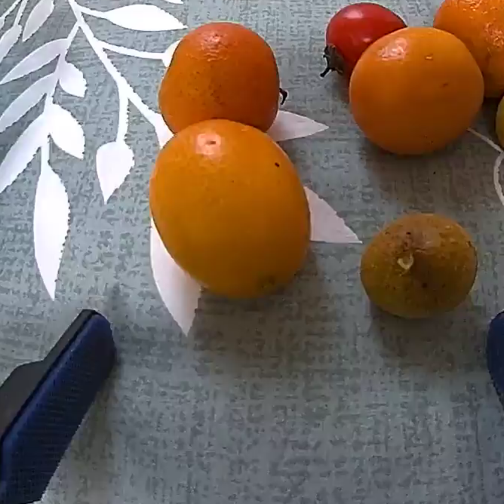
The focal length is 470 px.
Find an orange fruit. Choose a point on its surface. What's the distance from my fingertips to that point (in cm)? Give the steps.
Where the fingertips would meet: at (294, 307), depth ≈ 13.1 cm
Orange fruit: at (415, 84), depth ≈ 12.2 cm
Ahead = object depth − fingertip depth = 12.2 − 13.1 = -0.9 cm
Right of the fingertips ≈ 3.3 cm
Down from the fingertips ≈ -6.2 cm
Total distance = √(ahead² + right² + down²) = √((-0.9)² + 3.3² + (-6.2)²) = 7.1 cm
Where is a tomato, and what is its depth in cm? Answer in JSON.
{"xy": [357, 26], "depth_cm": 14.7}
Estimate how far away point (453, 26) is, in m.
0.141
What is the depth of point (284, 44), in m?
0.174
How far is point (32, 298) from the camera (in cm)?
11.6
